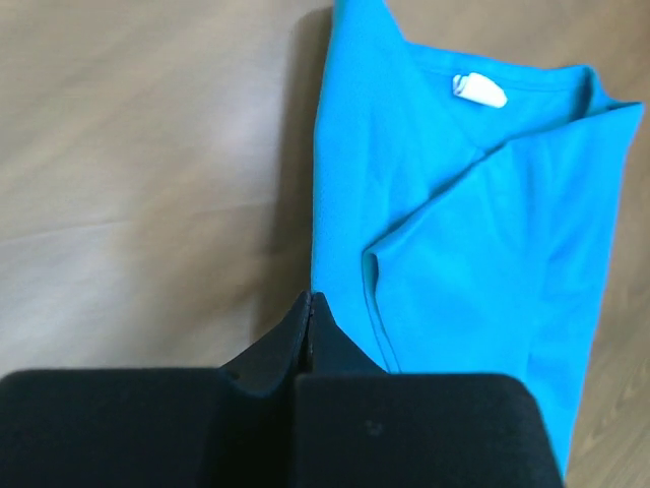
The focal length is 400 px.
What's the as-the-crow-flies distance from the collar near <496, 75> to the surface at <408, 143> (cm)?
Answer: ~7.0cm
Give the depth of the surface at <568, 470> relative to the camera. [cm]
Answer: ~29.0cm
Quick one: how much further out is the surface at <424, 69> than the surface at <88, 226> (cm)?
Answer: ~3.8cm
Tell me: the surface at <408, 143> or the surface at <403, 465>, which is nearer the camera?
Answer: The surface at <403, 465>
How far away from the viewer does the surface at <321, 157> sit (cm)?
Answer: ~16.8cm
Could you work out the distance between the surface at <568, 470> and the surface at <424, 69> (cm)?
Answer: ~29.9cm
